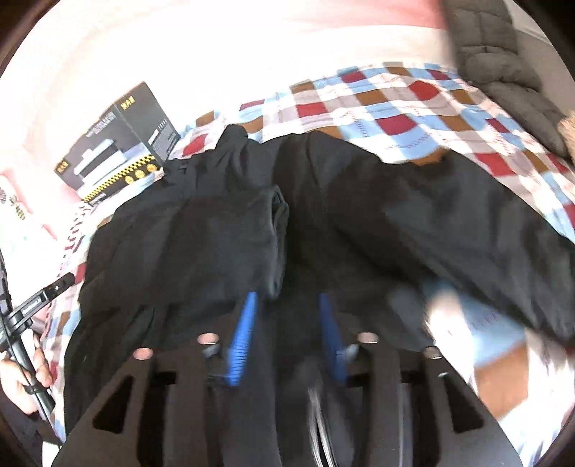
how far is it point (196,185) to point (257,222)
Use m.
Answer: 0.19 m
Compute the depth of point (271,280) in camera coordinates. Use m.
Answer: 0.19 m
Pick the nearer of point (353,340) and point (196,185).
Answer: Point (353,340)
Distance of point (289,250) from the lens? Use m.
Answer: 0.22 m
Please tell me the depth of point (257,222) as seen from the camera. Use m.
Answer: 0.20 m
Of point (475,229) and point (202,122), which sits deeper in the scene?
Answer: Point (202,122)
